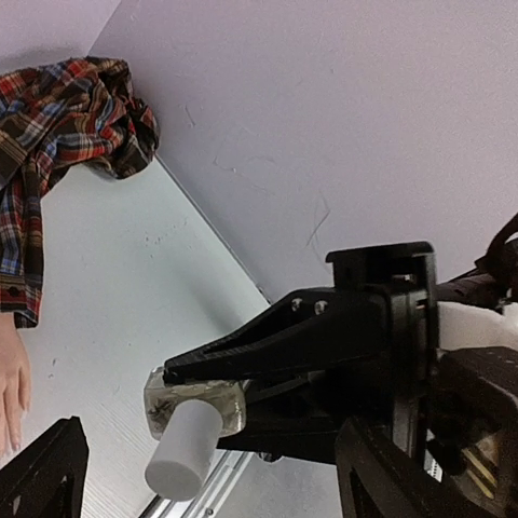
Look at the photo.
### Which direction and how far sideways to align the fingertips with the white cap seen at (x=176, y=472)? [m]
Left 0.010 meters

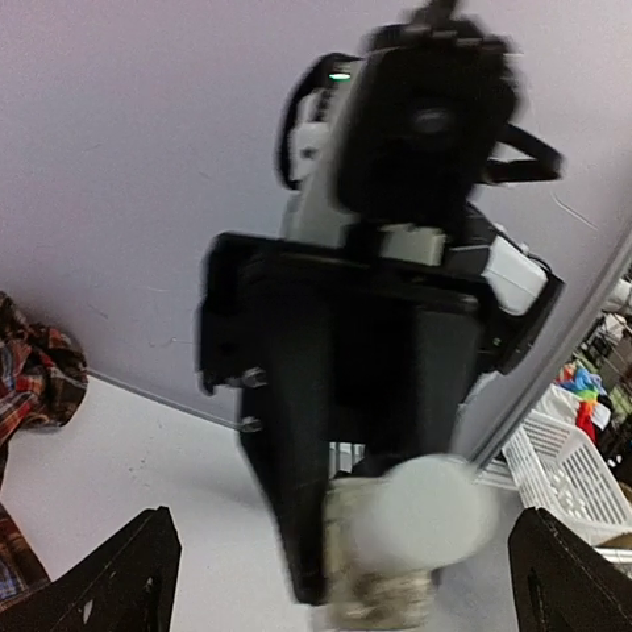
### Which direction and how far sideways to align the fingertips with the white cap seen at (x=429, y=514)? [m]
Right 0.010 meters

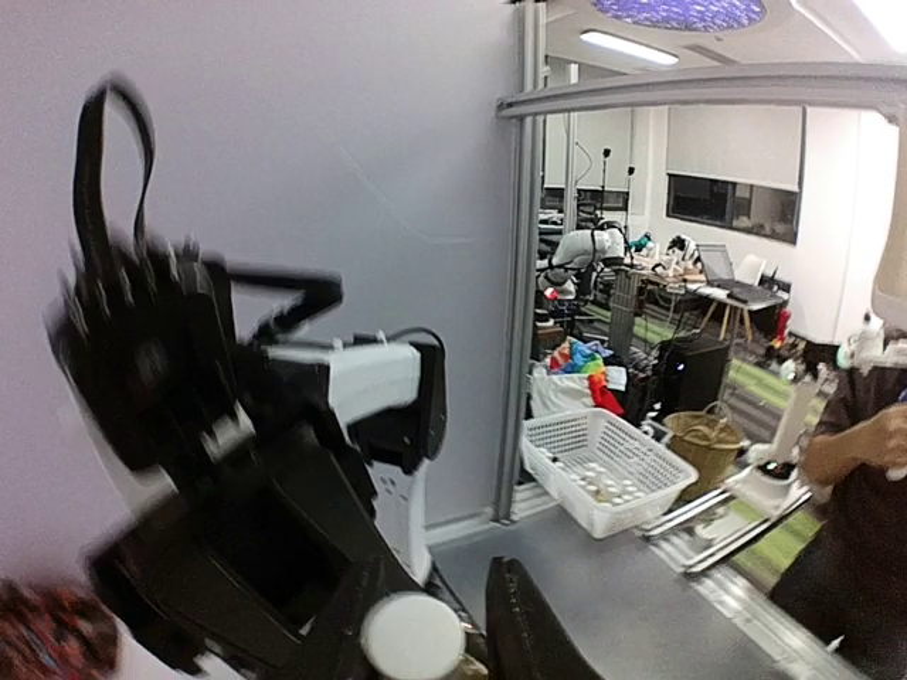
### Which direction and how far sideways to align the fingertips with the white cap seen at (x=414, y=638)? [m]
Left 0.004 meters

